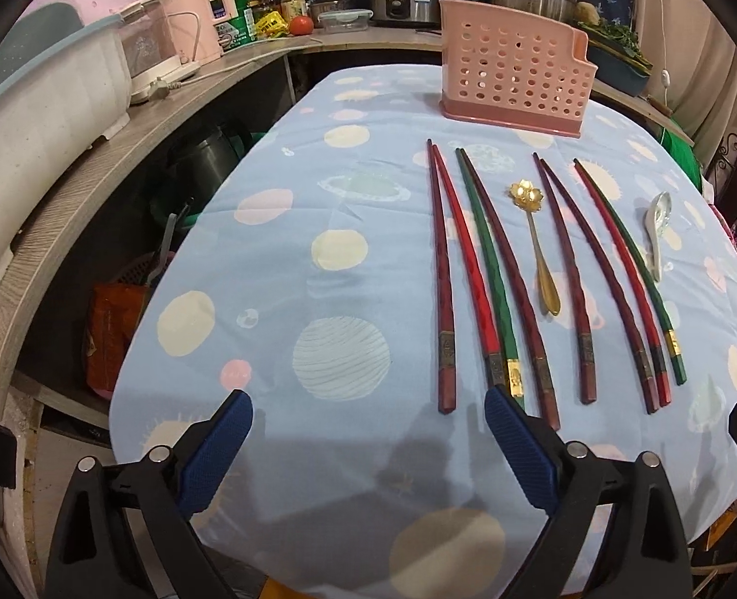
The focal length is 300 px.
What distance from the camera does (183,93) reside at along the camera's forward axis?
11.22 inches

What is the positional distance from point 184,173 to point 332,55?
43.3 centimetres

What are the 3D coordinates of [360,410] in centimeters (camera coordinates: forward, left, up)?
(13.2, 0.4, -5.1)

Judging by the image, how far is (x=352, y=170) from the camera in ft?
0.757

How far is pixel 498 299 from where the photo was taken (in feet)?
0.511

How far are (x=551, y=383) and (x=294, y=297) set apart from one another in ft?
0.481

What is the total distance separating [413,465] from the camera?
11.6 cm

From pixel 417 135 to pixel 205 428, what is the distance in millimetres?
288

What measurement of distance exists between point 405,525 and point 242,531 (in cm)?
7.6

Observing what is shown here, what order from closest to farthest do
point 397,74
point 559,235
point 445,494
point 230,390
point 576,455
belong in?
point 576,455, point 445,494, point 230,390, point 559,235, point 397,74

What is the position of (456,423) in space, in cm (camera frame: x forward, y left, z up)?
(12.4, -4.0, -5.6)

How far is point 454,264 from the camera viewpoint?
6.80 inches

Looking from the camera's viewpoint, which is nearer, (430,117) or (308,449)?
(308,449)

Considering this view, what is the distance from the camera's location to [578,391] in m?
0.124

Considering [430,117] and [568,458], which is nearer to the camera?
[568,458]

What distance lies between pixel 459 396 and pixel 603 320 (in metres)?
0.108

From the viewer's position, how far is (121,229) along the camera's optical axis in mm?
464

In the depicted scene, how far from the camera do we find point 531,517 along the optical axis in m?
0.095

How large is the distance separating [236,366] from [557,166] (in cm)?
31.4

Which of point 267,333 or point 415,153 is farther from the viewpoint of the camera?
point 415,153

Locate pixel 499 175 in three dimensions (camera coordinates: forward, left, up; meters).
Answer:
(0.220, -0.110, 0.104)

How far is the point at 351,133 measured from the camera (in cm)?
26.9

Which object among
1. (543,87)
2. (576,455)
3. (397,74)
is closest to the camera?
(576,455)
